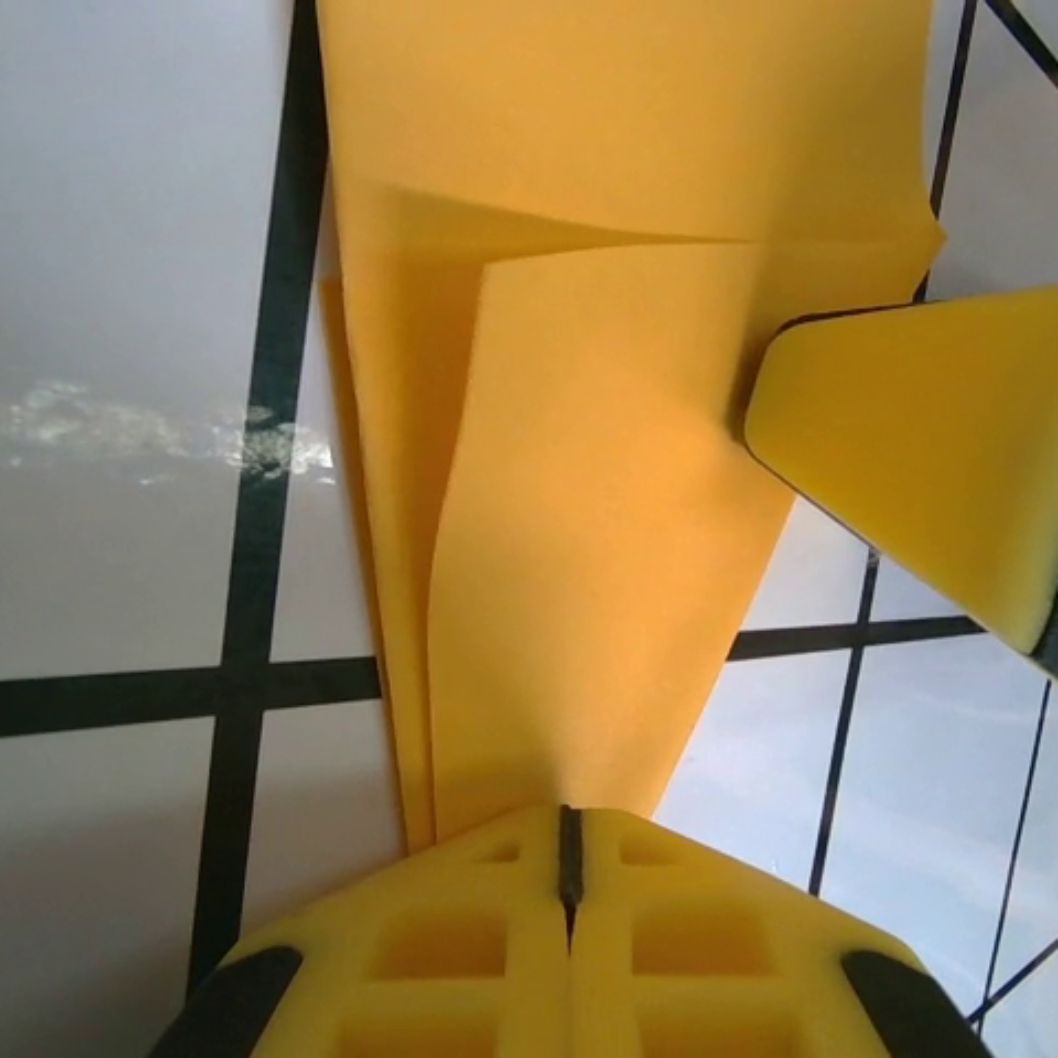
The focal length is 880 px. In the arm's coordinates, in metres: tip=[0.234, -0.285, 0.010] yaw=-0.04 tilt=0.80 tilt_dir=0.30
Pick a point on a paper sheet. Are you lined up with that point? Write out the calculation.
Paper sheet: at (594, 192)
Where the gripper would land, going straight down: (548, 838)
Error right in the picture: about 0.004 m
Error up in the picture: about 0.068 m
Picture right, in the arm's axes = (cos(yaw), sin(yaw)) = (cos(-0.04), sin(-0.04)) = (0.999, -0.040)
Picture up, in the arm's axes = (-sin(yaw), cos(yaw)) = (0.040, 0.999)
Move = error right * picture right + error up * picture up = 0.004 * (0.999, -0.040) + 0.068 * (0.040, 0.999) = (0.007, 0.068) m
New position = tip + move = (0.234, -0.285) + (0.007, 0.068) = (0.241, -0.217) m
Distance to move = sqrt(0.007^2 + 0.068^2) = 0.068 m
Lined up (within 0.02 m)? 0.068 >= 0.02, so no
